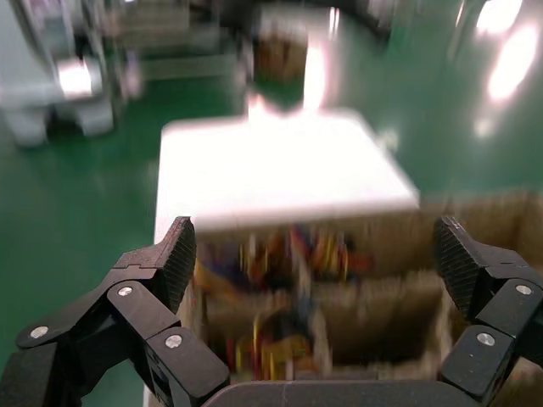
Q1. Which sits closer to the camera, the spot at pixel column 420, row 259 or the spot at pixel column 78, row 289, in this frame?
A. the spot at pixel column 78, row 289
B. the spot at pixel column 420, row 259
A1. B

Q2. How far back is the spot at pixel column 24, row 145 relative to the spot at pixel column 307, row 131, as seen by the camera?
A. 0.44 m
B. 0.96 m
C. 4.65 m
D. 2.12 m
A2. B

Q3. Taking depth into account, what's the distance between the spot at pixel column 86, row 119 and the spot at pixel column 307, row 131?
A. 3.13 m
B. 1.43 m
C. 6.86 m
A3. B

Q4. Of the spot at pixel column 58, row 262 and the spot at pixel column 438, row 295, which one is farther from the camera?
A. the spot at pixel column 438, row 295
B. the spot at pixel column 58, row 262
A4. B

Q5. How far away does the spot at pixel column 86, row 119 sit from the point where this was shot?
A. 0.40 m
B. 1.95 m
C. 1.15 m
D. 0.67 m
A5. B

